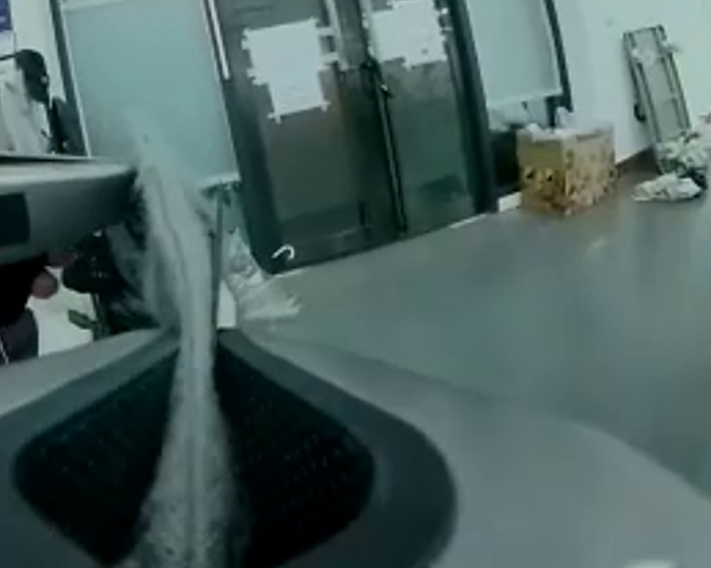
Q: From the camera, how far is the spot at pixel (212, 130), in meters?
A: 2.24 m.
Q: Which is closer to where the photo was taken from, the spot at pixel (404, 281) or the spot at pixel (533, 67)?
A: The spot at pixel (404, 281).
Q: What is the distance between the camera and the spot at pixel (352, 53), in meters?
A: 2.36 m.
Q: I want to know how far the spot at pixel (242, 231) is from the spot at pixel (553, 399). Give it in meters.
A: 1.84 m.
